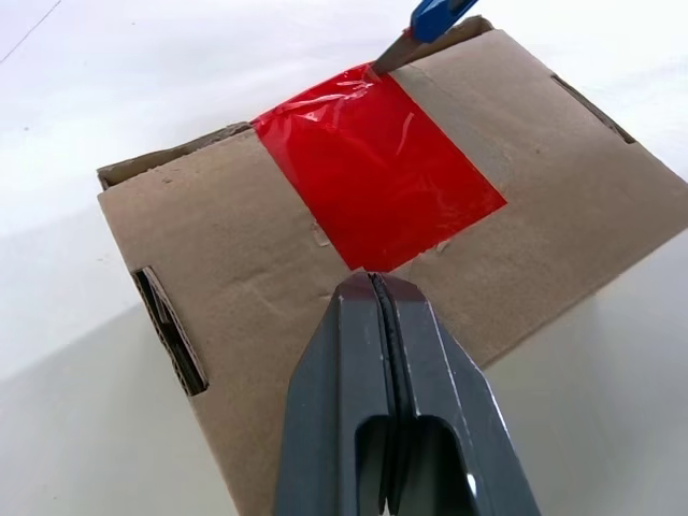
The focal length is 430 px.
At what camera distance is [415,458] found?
0.060 metres

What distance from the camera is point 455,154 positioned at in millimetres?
128

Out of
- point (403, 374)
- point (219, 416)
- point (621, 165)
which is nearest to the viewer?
point (403, 374)

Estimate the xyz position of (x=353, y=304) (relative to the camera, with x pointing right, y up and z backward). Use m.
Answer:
(0.002, -0.008, -0.079)

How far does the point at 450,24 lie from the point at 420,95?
0.024 meters

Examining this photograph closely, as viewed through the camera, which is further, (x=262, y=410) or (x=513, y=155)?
(x=513, y=155)

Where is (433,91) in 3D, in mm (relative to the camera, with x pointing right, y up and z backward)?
(30, 55, -139)

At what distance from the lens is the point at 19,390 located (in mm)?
139

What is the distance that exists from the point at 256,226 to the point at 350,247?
0.026 m

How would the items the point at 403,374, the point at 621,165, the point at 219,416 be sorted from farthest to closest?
the point at 621,165, the point at 219,416, the point at 403,374

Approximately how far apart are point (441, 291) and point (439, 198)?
1.15 inches

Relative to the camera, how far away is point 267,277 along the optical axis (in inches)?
4.25

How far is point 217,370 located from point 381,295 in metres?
0.041

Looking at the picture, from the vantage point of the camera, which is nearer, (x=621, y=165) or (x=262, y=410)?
(x=262, y=410)

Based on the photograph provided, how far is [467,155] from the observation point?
128 millimetres

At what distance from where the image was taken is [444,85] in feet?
0.460

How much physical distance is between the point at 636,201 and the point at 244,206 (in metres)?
0.111

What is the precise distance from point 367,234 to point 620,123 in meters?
0.155

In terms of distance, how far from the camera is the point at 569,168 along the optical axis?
0.408 feet

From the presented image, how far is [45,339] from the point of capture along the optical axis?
0.483 ft

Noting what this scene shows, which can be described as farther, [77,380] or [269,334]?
[77,380]

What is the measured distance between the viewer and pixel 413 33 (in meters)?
0.135

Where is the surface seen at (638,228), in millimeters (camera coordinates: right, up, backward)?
(81, 9, -115)
